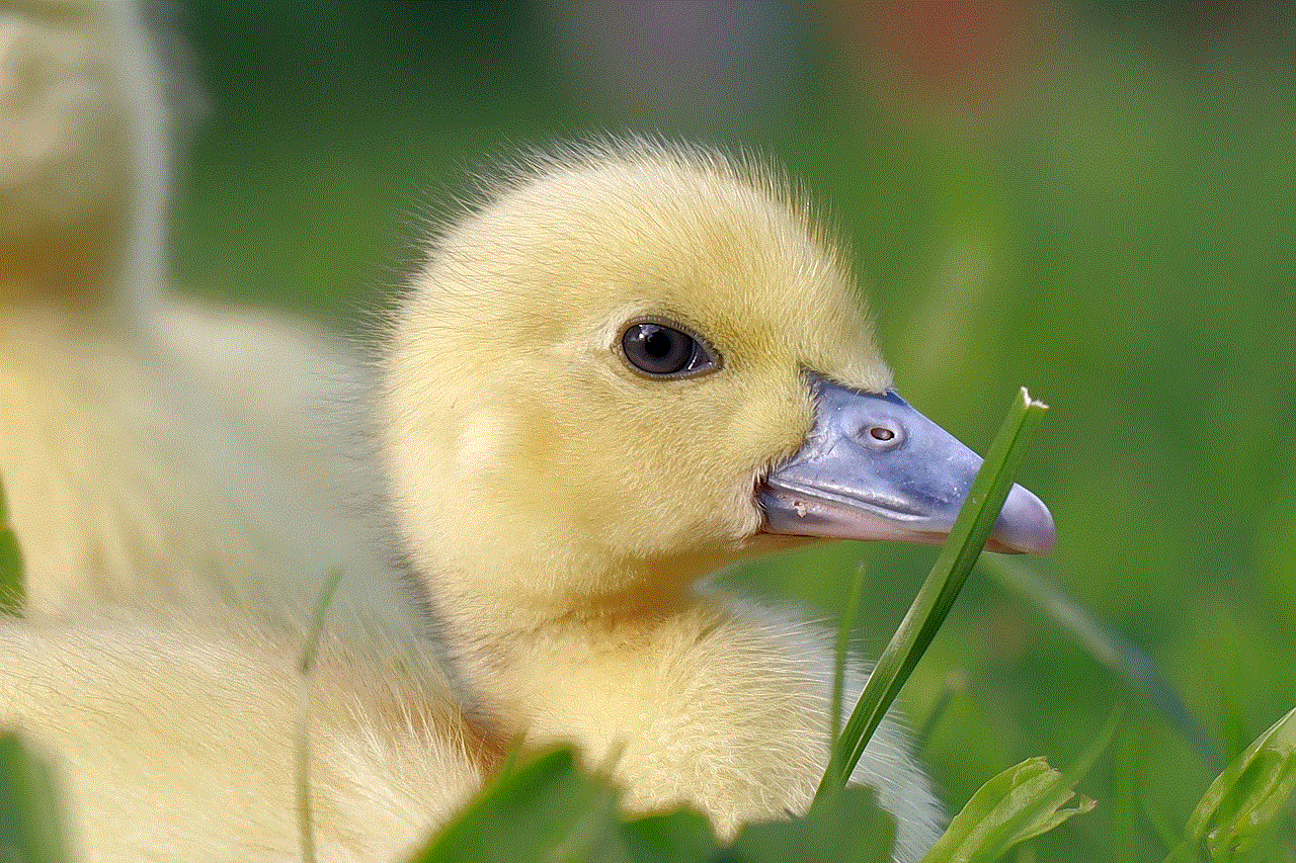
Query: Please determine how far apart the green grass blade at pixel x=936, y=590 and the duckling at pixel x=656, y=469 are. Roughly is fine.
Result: 1 inch
